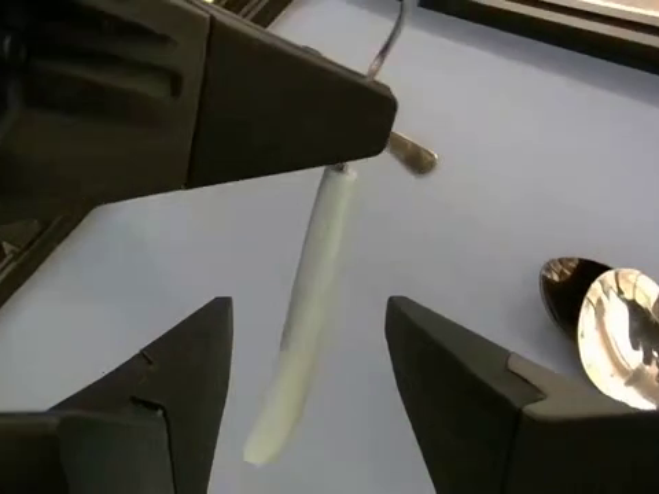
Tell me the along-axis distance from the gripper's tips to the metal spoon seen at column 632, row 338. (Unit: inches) roughly 2.9 in
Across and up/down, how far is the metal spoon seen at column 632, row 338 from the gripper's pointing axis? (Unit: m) 0.144 m right, then 0.050 m down
